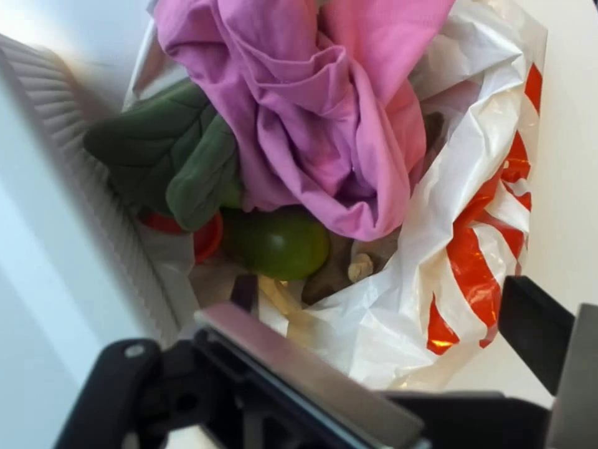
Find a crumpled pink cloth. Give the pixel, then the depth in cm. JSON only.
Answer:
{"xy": [324, 130], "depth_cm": 26.0}

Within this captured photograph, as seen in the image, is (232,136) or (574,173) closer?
(232,136)

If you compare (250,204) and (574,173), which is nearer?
(250,204)

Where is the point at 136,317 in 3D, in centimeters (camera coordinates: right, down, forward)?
(-7.7, 4.4, 21.4)

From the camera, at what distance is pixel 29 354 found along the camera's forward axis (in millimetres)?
206

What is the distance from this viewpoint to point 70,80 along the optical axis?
318mm

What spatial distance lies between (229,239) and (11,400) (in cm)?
17.3

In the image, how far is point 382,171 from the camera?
0.239m

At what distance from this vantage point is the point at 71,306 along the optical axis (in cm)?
20.3

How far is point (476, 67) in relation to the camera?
0.285 metres

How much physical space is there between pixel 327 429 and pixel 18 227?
0.168 meters

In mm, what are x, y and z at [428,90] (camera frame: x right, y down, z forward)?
(90, -93, 318)

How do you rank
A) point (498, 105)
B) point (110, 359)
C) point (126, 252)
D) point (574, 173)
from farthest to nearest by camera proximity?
point (574, 173) → point (498, 105) → point (126, 252) → point (110, 359)

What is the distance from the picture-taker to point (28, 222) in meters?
0.189

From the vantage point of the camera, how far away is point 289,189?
25.9 cm

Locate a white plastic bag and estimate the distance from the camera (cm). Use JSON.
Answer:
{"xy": [443, 205], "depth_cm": 29.0}

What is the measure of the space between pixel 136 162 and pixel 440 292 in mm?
207

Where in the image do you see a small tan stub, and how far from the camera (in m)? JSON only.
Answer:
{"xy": [360, 267], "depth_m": 0.333}

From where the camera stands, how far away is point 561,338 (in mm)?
128

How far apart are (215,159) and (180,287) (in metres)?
0.081
